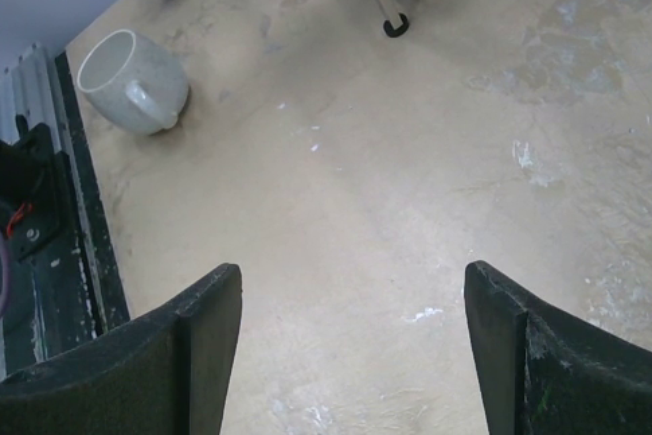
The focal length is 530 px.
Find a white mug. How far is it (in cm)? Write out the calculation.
Pixel: (133, 80)
Endpoints: (89, 54), (179, 111)
Apparent span = √((179 − 89)² + (111 − 54)²) = 107 px
True span ≈ 11.1 cm
Depth = focal length × true span / apparent span = 530 × 11.1 / 107 = 55.0 cm
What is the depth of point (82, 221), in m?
0.581
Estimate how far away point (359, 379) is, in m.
0.365
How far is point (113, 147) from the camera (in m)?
0.614
